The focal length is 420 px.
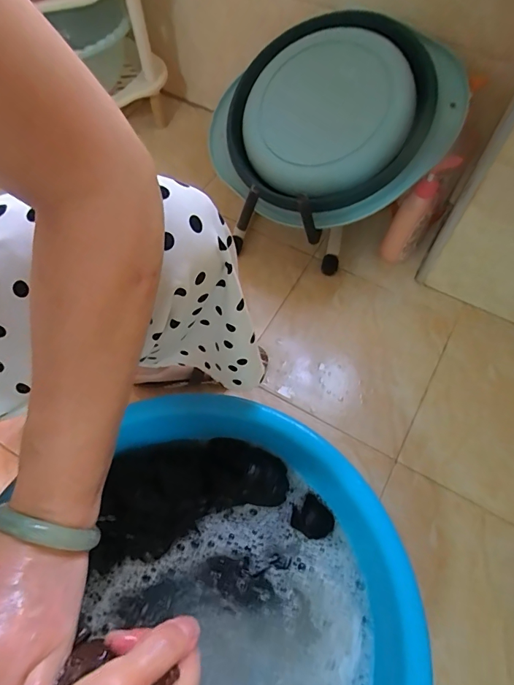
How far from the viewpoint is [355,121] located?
2.077 feet

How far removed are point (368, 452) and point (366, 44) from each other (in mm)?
640

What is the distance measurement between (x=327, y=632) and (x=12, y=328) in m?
0.465

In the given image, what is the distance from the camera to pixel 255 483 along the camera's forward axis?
520mm

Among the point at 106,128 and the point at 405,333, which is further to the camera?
the point at 405,333

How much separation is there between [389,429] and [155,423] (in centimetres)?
37.8

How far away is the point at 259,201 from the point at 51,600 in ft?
2.036

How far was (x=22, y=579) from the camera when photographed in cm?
23.4

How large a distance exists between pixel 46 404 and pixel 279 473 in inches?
14.51

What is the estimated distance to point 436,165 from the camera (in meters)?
0.637

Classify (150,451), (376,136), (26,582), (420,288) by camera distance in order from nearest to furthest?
1. (26,582)
2. (150,451)
3. (376,136)
4. (420,288)

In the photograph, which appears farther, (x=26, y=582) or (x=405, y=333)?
(x=405, y=333)

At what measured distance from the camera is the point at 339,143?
651 mm

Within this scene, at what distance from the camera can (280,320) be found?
31.14 inches

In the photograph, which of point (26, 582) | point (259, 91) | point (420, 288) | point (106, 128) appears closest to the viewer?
point (106, 128)

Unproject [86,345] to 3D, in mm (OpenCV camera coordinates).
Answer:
(-94, 1, 230)

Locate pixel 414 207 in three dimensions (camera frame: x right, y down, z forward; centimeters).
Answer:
(26.8, -23.0, 71.0)

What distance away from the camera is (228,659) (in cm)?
47.3

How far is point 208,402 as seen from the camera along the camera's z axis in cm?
53.4

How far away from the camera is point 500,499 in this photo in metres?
0.636

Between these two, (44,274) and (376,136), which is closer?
(44,274)

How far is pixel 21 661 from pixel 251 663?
13.61 inches

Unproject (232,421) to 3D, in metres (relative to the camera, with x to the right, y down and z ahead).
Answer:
(-0.031, 0.101, 0.532)
